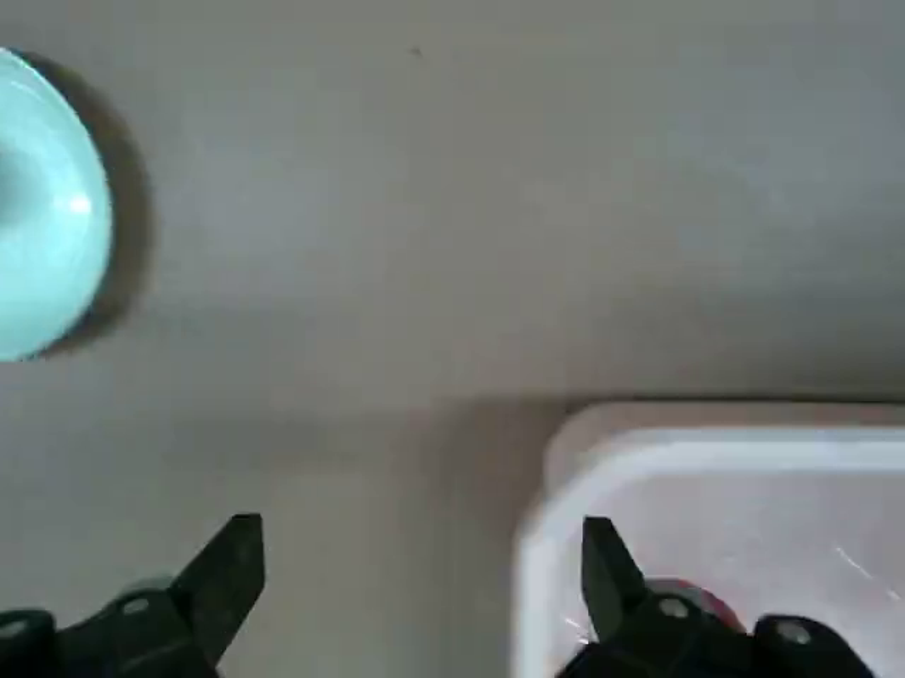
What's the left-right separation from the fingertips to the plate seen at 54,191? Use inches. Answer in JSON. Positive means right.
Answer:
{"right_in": -9.9}
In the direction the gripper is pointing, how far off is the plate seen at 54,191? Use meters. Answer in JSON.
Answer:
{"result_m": 0.204}
